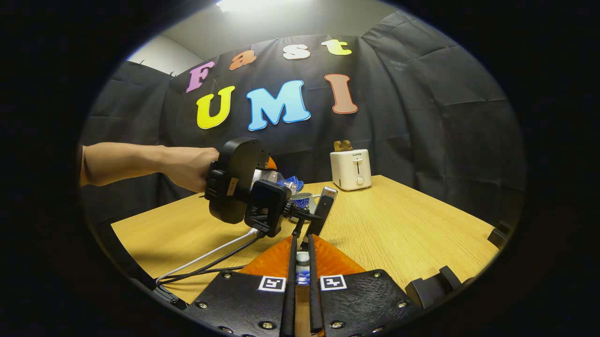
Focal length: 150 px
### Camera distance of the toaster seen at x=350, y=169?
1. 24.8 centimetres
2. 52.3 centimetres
2

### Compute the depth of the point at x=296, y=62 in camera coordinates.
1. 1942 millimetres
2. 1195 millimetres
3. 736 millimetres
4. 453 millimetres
3

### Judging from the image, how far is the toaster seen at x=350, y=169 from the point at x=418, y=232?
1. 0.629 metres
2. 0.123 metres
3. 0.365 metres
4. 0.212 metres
3

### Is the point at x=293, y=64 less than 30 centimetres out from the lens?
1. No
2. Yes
1

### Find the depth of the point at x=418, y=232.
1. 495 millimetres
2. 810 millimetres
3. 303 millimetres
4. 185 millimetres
4

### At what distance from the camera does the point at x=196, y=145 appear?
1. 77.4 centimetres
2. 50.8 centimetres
1

